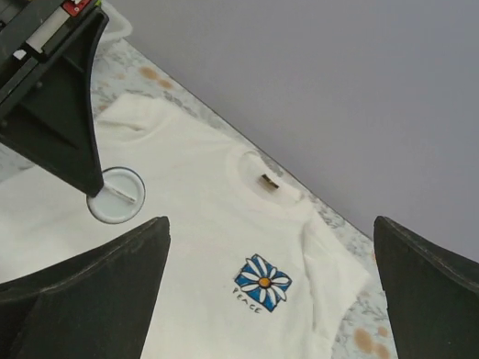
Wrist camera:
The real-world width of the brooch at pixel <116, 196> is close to 3.2 cm.
